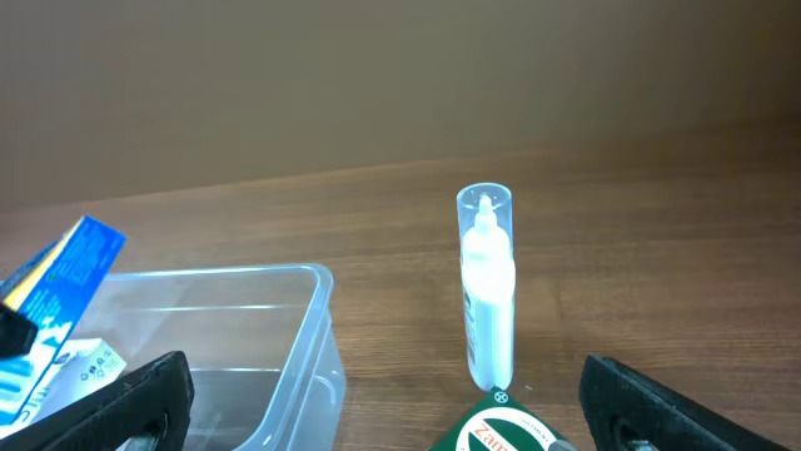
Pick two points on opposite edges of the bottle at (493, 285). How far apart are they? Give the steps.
Actual span: about 2.8 cm
Edge pixels: (463, 287), (515, 285)
Apparent span = sqrt((515 - 463)^2 + (287 - 285)^2) = 52 px
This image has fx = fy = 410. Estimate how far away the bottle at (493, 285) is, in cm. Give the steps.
Distance from the camera = focal length * actual span / apparent span = 410 * 2.8 / 52 = 22.1 cm
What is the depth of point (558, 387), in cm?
26.8
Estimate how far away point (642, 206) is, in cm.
42.0
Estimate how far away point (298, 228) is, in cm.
50.1
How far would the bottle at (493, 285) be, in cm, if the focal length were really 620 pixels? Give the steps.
Distance from the camera = focal length * actual span / apparent span = 620 * 2.8 / 52 = 33.4 cm
